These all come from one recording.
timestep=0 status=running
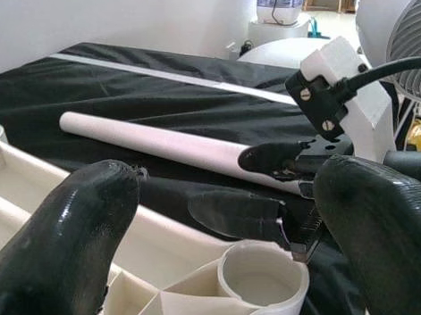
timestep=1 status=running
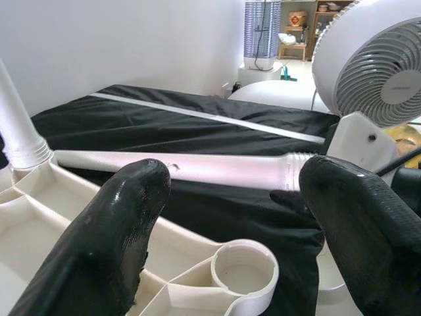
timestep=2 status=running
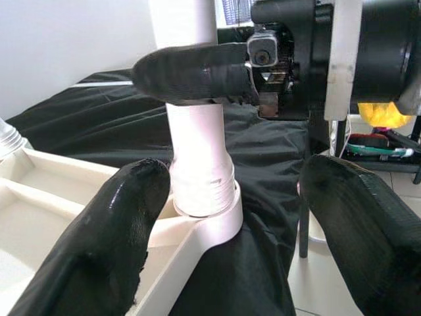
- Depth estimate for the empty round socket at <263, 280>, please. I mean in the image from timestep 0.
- 22.8 centimetres
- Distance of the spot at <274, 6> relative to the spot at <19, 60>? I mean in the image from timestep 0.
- 104.8 centimetres
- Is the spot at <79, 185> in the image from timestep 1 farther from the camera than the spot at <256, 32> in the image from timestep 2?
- Yep
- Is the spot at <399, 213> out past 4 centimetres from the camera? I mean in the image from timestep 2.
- Yep
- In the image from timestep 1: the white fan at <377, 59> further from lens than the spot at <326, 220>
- Yep
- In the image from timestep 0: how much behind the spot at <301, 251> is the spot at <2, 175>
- 11.0 centimetres
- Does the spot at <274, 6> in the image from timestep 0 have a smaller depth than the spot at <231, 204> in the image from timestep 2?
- Nope
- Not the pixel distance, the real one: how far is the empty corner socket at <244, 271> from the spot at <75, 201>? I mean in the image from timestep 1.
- 20.8 centimetres
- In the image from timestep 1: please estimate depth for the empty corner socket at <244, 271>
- 22.2 centimetres
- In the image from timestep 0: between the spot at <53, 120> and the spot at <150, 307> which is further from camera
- The spot at <53, 120>
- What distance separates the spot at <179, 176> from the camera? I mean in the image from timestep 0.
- 35.6 centimetres
